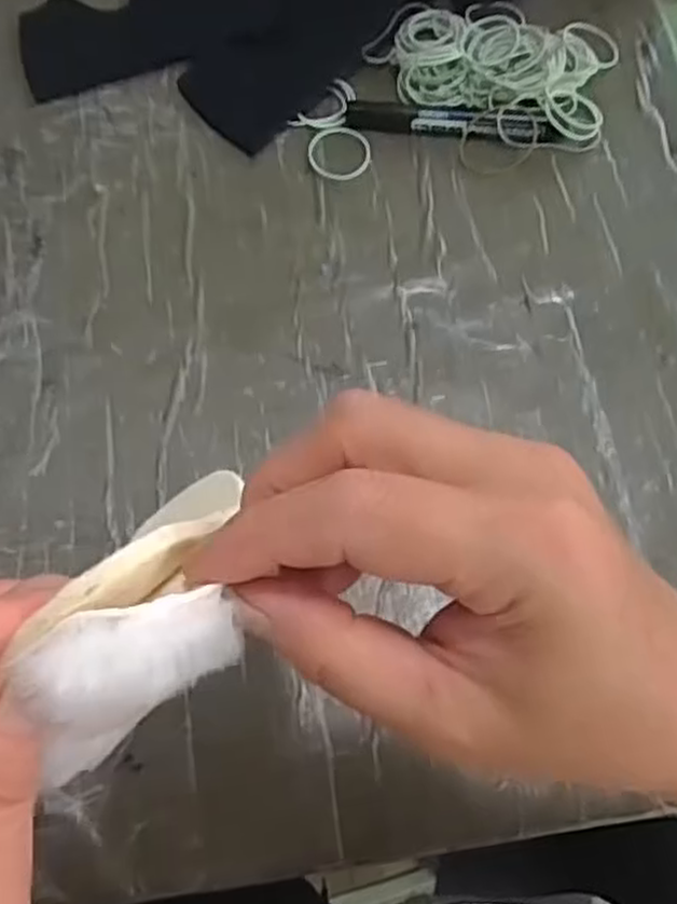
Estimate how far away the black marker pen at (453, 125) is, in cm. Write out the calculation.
Opposite edges: (344, 123), (560, 133)
Actual size across the view ≈ 14.2 cm
Apparent size = sqrt((560 - 344)^2 + (133 - 123)^2) = 216 px
Focal length ≈ 820 px
Depth = focal length * actual size / apparent size = 820 * 14.2 / 216 = 53.9 cm
